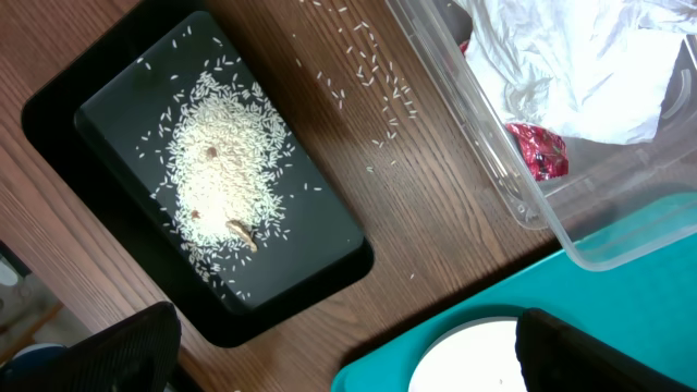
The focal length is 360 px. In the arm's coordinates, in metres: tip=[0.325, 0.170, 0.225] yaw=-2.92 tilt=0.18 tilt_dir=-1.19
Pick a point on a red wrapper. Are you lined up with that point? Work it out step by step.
Red wrapper: pixel (542, 146)
Where the gripper would land: (356, 163)
Gap right in the picture ≈ 0.148 m
Gap up in the picture ≈ 0.021 m
Picture right, in the arm's axes = (cos(yaw), sin(yaw)) = (cos(-2.92), sin(-2.92)) = (-0.976, -0.220)
Picture up, in the arm's axes = (-sin(yaw), cos(yaw)) = (0.220, -0.976)
Move = gap right × picture right + gap up × picture up = 0.148 × (-0.976, -0.220) + 0.021 × (0.220, -0.976) = (-0.140, -0.053) m
New position = tip + move = (0.325, 0.170) + (-0.140, -0.053) = (0.185, 0.117) m
Length of the move = √((-0.140)² + (-0.053)²) = 0.150 m
Lined up (within 0.02 m)? 0.150 ≥ 0.02, so no
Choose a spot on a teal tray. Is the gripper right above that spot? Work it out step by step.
Teal tray: pixel (630, 304)
Where the gripper would land: (356, 163)
Gap right in the picture ≈ 0.271 m
Gap up in the picture ≈ -0.135 m
Picture right, in the arm's axes = (cos(yaw), sin(yaw)) = (cos(-2.92), sin(-2.92)) = (-0.976, -0.220)
Picture up, in the arm's axes = (-sin(yaw), cos(yaw)) = (0.220, -0.976)
Move = gap right × picture right + gap up × picture up = 0.271 × (-0.976, -0.220) + (-0.135) × (0.220, -0.976) = (-0.294, 0.072) m
New position = tip + move = (0.325, 0.170) + (-0.294, 0.072) = (0.031, 0.242) m
Length of the move = √((-0.294)² + 0.072²) = 0.303 m
Lined up (within 0.02 m)? 0.303 ≥ 0.02, so no
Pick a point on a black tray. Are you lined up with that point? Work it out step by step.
Black tray: pixel (88, 115)
Where the gripper would land: (356, 163)
Gap right in the picture ≈ -0.243 m
Gap up in the picture ≈ 0.038 m
Picture right, in the arm's axes = (cos(yaw), sin(yaw)) = (cos(-2.92), sin(-2.92)) = (-0.976, -0.220)
Picture up, in the arm's axes = (-sin(yaw), cos(yaw)) = (0.220, -0.976)
Move = gap right × picture right + gap up × picture up = -0.243 × (-0.976, -0.220) + 0.038 × (0.220, -0.976) = (0.246, 0.016) m
New position = tip + move = (0.325, 0.170) + (0.246, 0.016) = (0.571, 0.186) m
Length of the move = √(0.246² + 0.016²) = 0.247 m
Lined up (within 0.02 m)? 0.247 ≥ 0.02, so no
